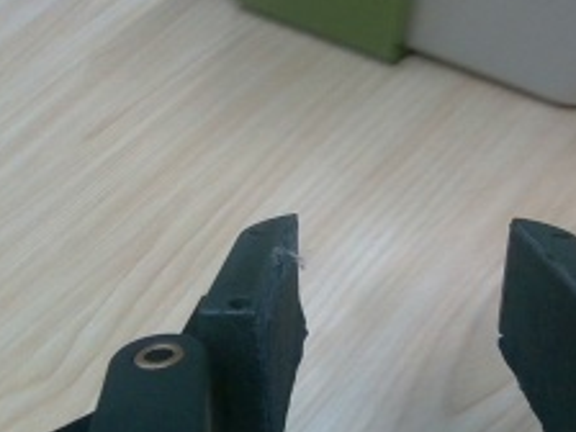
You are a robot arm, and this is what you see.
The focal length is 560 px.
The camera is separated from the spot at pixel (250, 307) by 8 cm.
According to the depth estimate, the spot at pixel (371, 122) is 22 cm from the camera.
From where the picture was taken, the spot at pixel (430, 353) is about 16 cm away.
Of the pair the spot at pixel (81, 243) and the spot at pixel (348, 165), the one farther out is the spot at pixel (81, 243).
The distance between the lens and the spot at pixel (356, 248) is 19 cm.
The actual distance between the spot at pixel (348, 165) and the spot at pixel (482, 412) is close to 11 cm.
